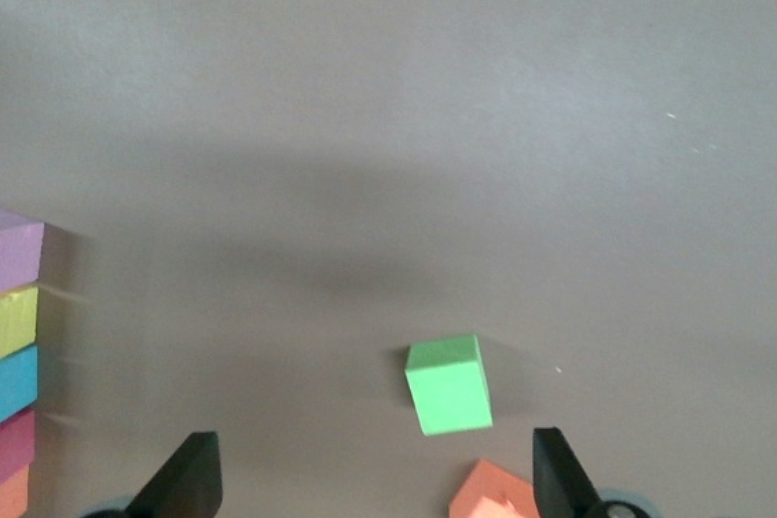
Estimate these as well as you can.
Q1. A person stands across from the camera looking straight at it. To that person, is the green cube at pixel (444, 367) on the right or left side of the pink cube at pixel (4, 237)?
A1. left

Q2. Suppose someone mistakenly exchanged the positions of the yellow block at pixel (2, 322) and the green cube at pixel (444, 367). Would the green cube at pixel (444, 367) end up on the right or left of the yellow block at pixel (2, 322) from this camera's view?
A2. left

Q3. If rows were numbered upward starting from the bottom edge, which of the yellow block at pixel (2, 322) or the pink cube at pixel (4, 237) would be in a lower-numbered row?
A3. the yellow block

